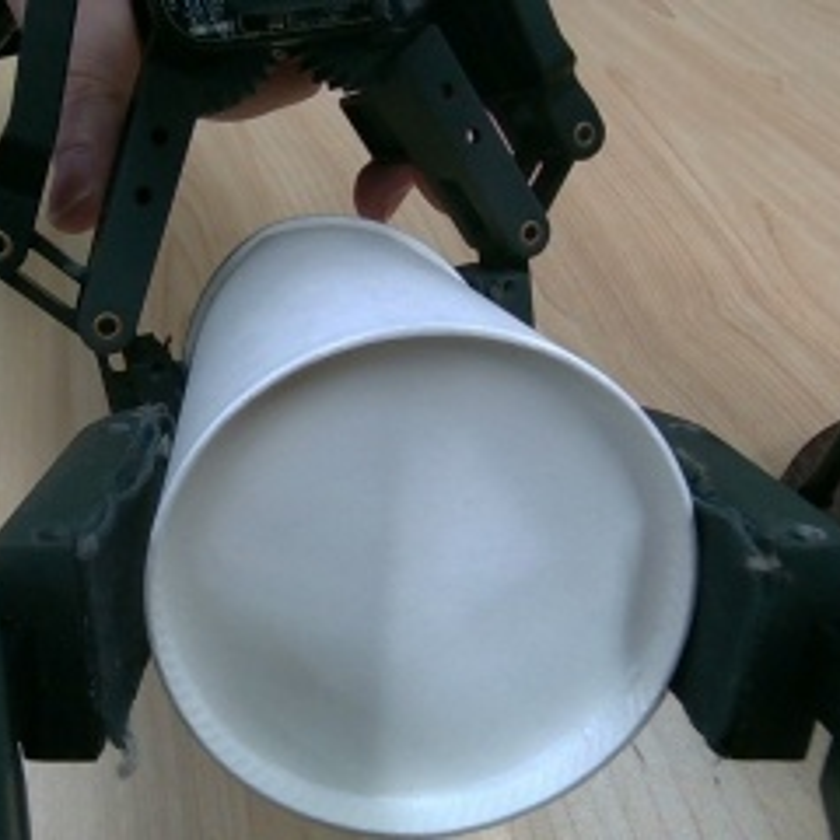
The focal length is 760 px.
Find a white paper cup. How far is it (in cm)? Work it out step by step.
Location: (421, 575)
Edges: (165, 488), (691, 589)
Apparent span = sqrt((691 - 165)^2 + (589 - 488)^2) = 536 px
Physical span ≈ 5.2 cm
Depth = focal length * physical span / apparent span = 760 * 5.2 / 536 = 7.4 cm
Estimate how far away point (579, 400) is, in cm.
7.1
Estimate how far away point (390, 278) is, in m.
0.087
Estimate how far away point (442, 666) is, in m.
0.078
